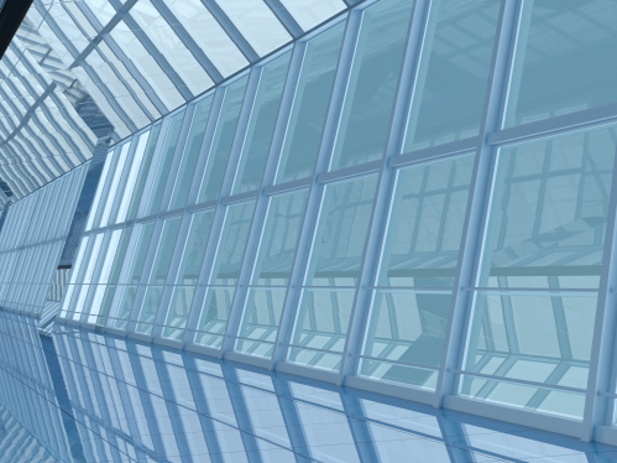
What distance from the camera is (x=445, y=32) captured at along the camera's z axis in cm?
4042

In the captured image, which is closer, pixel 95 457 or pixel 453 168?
pixel 95 457

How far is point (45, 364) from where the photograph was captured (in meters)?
14.4

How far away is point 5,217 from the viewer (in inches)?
1601

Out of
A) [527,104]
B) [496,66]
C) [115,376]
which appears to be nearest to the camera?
[496,66]

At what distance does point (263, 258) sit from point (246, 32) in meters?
18.8

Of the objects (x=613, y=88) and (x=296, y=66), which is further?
(x=613, y=88)

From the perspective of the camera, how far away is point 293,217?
109 feet

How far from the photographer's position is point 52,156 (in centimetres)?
2732

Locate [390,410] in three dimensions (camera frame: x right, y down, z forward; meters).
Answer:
(0.64, 1.39, 9.27)

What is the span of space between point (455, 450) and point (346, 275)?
2629cm

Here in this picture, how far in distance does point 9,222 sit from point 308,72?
1332cm

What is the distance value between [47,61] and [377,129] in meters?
24.4

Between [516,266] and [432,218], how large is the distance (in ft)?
14.8

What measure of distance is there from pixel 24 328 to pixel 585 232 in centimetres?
2474

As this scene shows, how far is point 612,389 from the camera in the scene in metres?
7.62

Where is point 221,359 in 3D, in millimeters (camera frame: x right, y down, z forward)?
(-1180, 1640, 14816)

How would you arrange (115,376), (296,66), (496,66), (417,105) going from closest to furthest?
1. (496,66)
2. (115,376)
3. (296,66)
4. (417,105)

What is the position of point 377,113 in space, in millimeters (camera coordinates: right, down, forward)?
(2417, -4086, 36789)

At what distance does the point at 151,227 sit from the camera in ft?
122

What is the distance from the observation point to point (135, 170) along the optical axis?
915 inches

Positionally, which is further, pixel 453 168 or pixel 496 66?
pixel 453 168

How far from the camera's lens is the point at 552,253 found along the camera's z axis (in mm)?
41035
